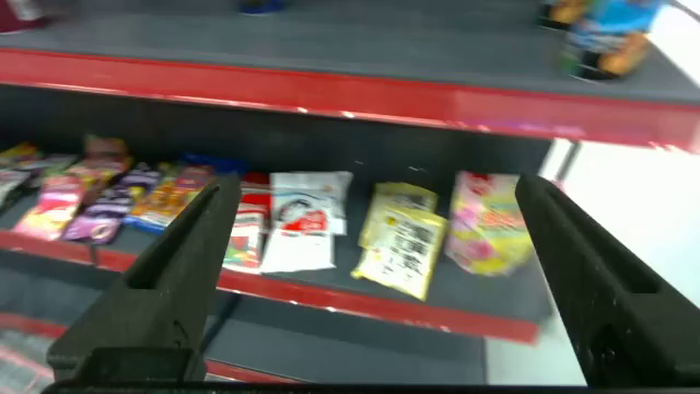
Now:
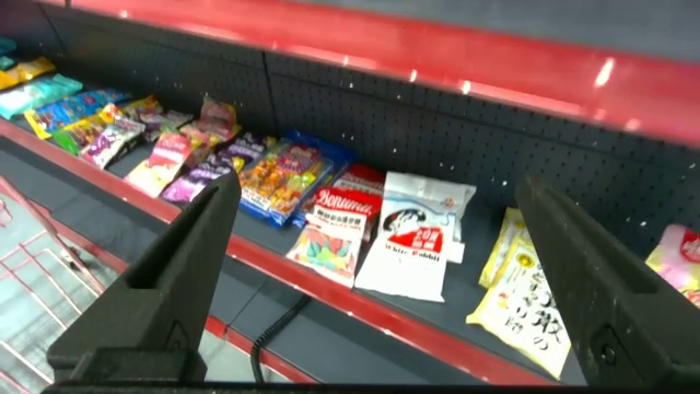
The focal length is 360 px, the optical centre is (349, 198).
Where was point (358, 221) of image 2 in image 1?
[253, 219]
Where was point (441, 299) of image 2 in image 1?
[332, 265]
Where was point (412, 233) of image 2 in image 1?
[301, 219]
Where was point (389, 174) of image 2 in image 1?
[276, 175]
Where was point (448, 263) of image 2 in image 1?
[335, 236]
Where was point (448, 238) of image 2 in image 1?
[331, 216]
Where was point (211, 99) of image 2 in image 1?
[96, 136]
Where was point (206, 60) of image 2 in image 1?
[81, 100]
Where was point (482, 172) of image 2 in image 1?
[349, 158]
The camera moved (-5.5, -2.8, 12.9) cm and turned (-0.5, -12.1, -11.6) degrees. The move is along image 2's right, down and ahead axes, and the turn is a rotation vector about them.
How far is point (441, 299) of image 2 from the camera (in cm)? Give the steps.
Match in image 1: (332, 265)
Lens distortion: small
Without the rotation = (332, 265) rotated by (0.5, 12.1, 11.6) degrees = (395, 265)
Disparity in x = 395 - 441 = -46 px
Pixels from centre = 395 - 349 = 46 px
Depth = (focal length * move right - pixels from centre * move ahead) / disparity = (360 * (-5.5) - 46 * 12.9) / (-46) = (-1980 - 593.4) / (-46) = -2573.4 / (-46) = 55.9 cm
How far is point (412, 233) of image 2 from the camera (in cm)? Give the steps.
Match in image 1: (301, 219)
Lens distortion: small
Without the rotation = (301, 219) rotated by (0.5, 12.1, 11.6) degrees = (374, 213)
Disparity in x = 374 - 412 = -38 px
Pixels from centre = 374 - 349 = 25 px
Depth = (focal length * move right - pixels from centre * move ahead) / disparity = (360 * (-5.5) - 25 * 12.9) / (-38) = (-1980 - 322.5) / (-38) = -2302.5 / (-38) = 60.6 cm
